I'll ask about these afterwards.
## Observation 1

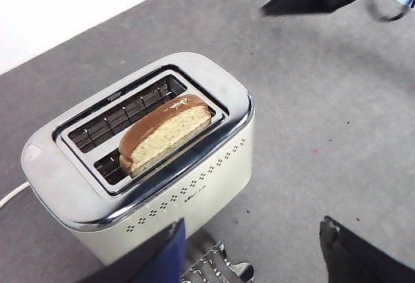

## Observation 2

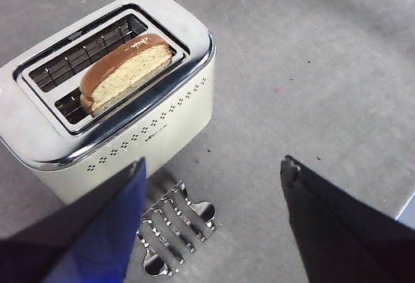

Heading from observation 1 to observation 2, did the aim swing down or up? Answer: down
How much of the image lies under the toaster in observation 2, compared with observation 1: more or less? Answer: more
